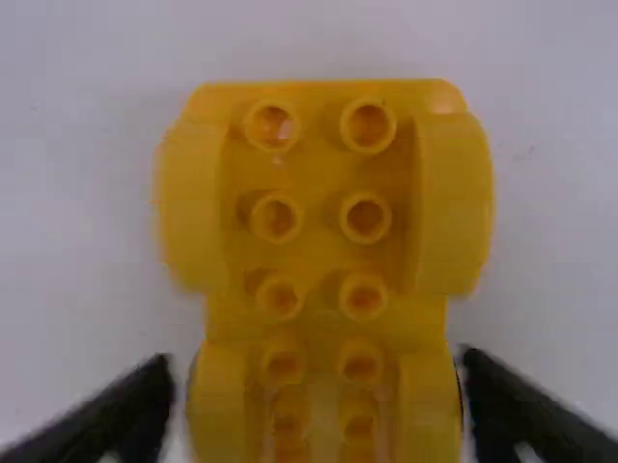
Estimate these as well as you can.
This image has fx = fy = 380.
Prompt: The spot at <161, 103> is how far from the spot at <54, 398>?
[1] 5.4 centimeters
[2] 11.2 centimeters
[3] 7.7 centimeters
[4] 16.2 centimeters
Response: [2]

Prompt: What's the range from the camera to the spot at <54, 398>?
[1] 21.7 centimeters
[2] 5.0 centimeters
[3] 13.3 centimeters
[4] 8.1 centimeters
Response: [3]

Prompt: Determine whether the spot at <152, 217> is positioned at a distance of less than 20 centimeters from the camera.
[1] No
[2] Yes
Response: [2]

